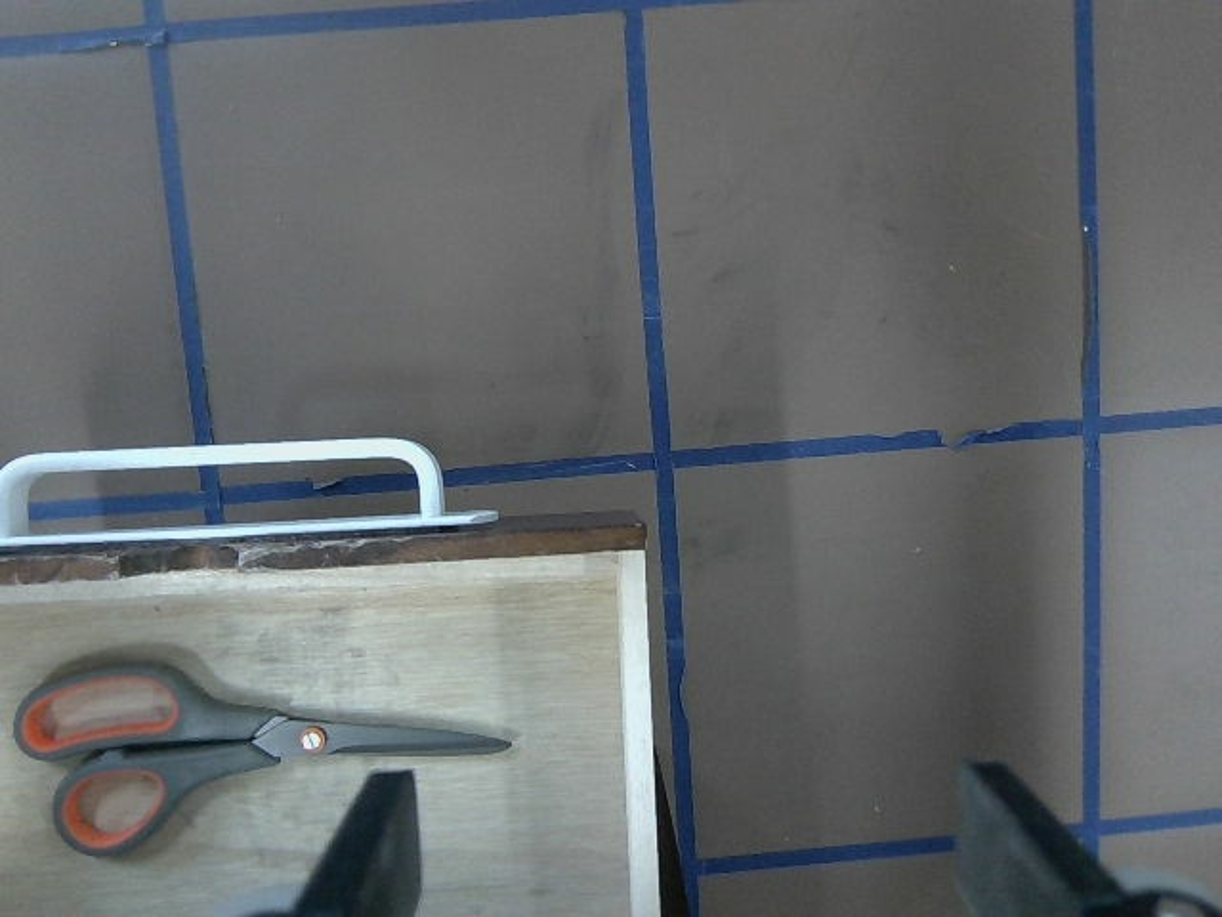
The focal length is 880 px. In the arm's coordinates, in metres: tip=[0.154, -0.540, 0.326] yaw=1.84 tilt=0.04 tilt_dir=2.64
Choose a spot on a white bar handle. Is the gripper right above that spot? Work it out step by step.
White bar handle: at (20, 476)
Spot straight below the gripper: (638, 589)
Gap right in the picture ≈ -0.226 m
Gap up in the picture ≈ 0.046 m
Picture right, in the arm's axes = (cos(yaw), sin(yaw)) = (cos(1.84), sin(1.84)) = (-0.266, 0.964)
Picture up, in the arm's axes = (-sin(yaw), cos(yaw)) = (-0.964, -0.266)
Move = gap right × picture right + gap up × picture up = -0.226 × (-0.266, 0.964) + 0.046 × (-0.964, -0.266) = (0.016, -0.230) m
Goal = tip + move = (0.154, -0.540) + (0.016, -0.230) = (0.170, -0.770) m
Distance to move = √(0.016² + (-0.230)²) = 0.231 m
Lined up (within 0.02 m)? 0.231 ≥ 0.02, so no
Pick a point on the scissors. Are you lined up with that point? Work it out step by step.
Scissors: at (159, 736)
Spot straight below the gripper: (638, 589)
Gap right in the picture ≈ -0.194 m
Gap up in the picture ≈ -0.064 m
Picture right, in the arm's axes = (cos(yaw), sin(yaw)) = (cos(1.84), sin(1.84)) = (-0.266, 0.964)
Picture up, in the arm's axes = (-sin(yaw), cos(yaw)) = (-0.964, -0.266)
Move = gap right × picture right + gap up × picture up = -0.194 × (-0.266, 0.964) + (-0.064) × (-0.964, -0.266) = (0.113, -0.170) m
Goal = tip + move = (0.154, -0.540) + (0.113, -0.170) = (0.267, -0.710) m
Distance to move = √(0.113² + (-0.170)²) = 0.204 m
Lined up (within 0.02 m)? 0.204 ≥ 0.02, so no
